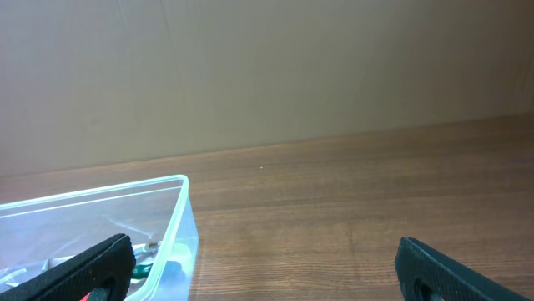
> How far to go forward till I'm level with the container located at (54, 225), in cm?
I'd say 21.6 cm.
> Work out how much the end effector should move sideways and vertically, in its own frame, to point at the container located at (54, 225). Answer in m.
Go 0.288 m to the left and 0.175 m down.
